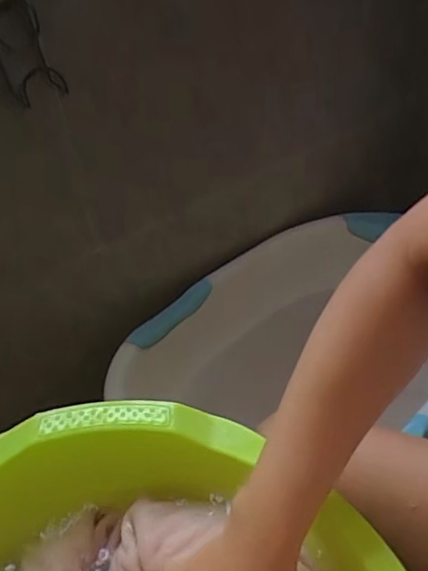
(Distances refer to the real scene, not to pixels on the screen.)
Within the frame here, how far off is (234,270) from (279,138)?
0.290 m

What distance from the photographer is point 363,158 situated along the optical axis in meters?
1.300

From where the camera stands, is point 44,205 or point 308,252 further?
point 308,252

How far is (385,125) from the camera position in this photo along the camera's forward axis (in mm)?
1190

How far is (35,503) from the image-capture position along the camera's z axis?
0.422 meters

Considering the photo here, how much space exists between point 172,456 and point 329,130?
891mm

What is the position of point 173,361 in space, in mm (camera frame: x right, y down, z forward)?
(-75, 144, 975)

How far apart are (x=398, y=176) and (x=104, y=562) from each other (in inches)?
49.75

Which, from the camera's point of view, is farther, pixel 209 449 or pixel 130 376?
pixel 130 376

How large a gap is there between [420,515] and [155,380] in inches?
23.75

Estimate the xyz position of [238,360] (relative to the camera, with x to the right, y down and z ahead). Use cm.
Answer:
(4.9, 14.9, 101.8)

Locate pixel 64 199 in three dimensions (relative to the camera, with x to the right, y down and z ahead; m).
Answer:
(-0.219, -0.122, 0.805)

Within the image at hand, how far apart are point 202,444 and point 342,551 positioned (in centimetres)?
13.2

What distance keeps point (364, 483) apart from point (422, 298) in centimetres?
23.4

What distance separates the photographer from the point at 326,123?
108.6cm

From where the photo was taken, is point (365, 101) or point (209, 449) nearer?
point (209, 449)

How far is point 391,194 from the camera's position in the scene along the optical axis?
145.6 centimetres

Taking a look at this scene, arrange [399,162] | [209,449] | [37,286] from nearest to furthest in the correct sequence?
[209,449], [37,286], [399,162]

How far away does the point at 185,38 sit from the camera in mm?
652

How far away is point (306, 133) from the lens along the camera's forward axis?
1115 millimetres

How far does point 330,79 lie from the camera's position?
92.6 cm

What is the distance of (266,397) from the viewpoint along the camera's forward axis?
1028mm

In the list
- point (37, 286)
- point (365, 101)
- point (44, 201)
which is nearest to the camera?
point (44, 201)
